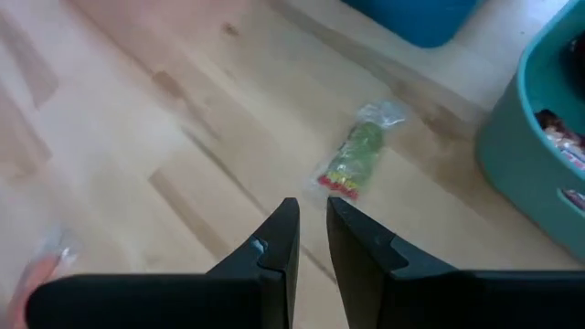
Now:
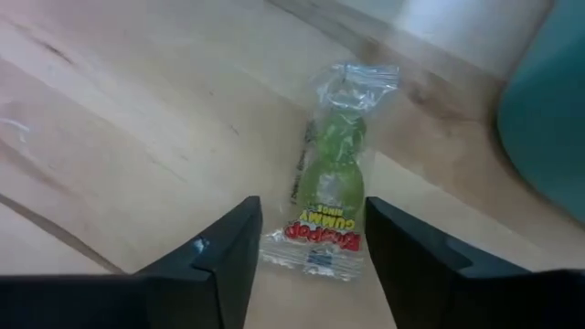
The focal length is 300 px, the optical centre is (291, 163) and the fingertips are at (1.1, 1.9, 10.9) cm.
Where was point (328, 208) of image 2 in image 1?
[344, 173]
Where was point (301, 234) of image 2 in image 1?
[326, 182]
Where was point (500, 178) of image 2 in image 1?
[475, 179]
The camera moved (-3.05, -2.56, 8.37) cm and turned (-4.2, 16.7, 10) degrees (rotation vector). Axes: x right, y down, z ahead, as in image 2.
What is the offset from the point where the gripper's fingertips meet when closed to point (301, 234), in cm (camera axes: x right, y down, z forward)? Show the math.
Same point in image 1: (326, 182)
Lens distortion: small
With the camera's turn undone = (326, 182) rotated by (4.2, -16.7, -10) degrees = (239, 161)
Parallax in y = 161 - 234 = -73 px
Pixels from centre = 161 - 163 = -2 px
Depth = (focal length * move down - pixels from centre * move ahead) / parallax = (300 * (-2.56) - (-2) * 8.37) / (-73) = (-768 - (-16.74)) / (-73) = -751.26 / (-73) = 10.3 cm
Right of the camera = (x - centre x) * depth / focal length = (301 - 291) * 10.3 / 300 = 0.3 cm
Down from the camera = (y - centre y) * depth / focal length = (234 - 163) * 10.3 / 300 = 2.4 cm
Offset = (right, down, depth) - fingertips = (0.3, 2.4, 10.3) - (1.1, 1.9, 10.9) = (-0.8, 0.5, -0.6) cm
Between the fingers? yes
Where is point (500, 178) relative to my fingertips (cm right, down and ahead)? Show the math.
Same point in image 1: (475, 179)
Lens distortion: small
With the camera's turn undone = (475, 179) rotated by (4.2, -16.7, -10) degrees = (369, 135)
Parallax in x = 369 - 500 = -131 px
Pixels from centre = 369 - 291 = 78 px
Depth = (focal length * move right - pixels from centre * move ahead) / parallax = (300 * (-3.05) - 78 * 8.37) / (-131) = (-915 - 652.86) / (-131) = -1567.86 / (-131) = 12.0 cm
Right of the camera = (x - centre x) * depth / focal length = (500 - 291) * 12.0 / 300 = 8.4 cm
Down from the camera = (y - centre y) * depth / focal length = (178 - 163) * 12.0 / 300 = 0.6 cm
Offset = (right, down, depth) - fingertips = (8.4, 0.6, 12.0) - (1.1, 1.9, 10.9) = (7.3, -1.3, 1.1) cm
Between the fingers? no
